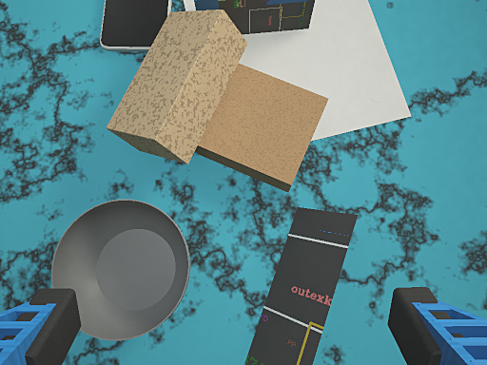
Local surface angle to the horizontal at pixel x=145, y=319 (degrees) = 58
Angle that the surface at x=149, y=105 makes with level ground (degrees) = 31
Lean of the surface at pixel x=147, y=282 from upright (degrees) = 90
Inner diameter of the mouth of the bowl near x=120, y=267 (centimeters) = 11.4
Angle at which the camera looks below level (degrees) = 76
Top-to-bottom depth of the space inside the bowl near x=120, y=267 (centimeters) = 4.7
